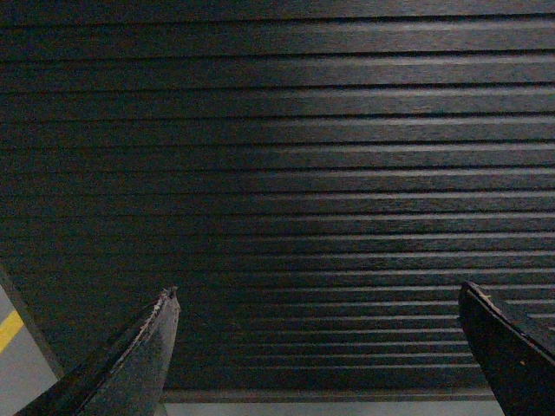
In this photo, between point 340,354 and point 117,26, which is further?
point 340,354

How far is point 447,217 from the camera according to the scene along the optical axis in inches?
12.46

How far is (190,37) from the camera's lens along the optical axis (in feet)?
0.80

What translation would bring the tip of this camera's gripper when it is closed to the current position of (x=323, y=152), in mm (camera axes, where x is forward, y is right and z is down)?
(177, 20, -73)

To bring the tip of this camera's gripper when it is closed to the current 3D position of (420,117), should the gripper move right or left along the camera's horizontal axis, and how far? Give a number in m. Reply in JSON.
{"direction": "right", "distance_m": 0.094}

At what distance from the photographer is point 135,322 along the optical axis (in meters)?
0.08

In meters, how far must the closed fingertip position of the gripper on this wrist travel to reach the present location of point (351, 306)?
0.28

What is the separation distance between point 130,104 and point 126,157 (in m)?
0.04

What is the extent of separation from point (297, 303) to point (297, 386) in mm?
144

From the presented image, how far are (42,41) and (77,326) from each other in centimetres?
28.3

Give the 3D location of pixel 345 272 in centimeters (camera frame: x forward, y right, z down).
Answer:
(34.9, 5.9, 5.6)

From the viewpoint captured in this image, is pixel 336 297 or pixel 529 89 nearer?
pixel 529 89

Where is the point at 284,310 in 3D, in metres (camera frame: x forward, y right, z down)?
(0.365, -0.001, 0.099)

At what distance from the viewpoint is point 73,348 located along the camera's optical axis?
395 millimetres

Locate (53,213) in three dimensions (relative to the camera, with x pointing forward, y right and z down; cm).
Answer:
(31.8, -21.4, -0.3)

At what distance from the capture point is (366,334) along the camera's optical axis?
38.5 centimetres

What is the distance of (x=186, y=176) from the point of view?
0.949ft

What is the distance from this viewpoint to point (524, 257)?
324 mm

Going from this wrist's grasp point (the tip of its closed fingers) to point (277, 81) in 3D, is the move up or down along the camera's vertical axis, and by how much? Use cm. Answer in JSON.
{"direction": "up", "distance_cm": 12.3}

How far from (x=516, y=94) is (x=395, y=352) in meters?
0.29

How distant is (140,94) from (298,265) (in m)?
0.20

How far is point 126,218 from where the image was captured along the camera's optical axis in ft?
1.05

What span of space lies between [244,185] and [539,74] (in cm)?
23.3

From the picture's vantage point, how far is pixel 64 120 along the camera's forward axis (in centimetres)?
26.0

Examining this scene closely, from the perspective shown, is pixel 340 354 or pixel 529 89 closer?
pixel 529 89
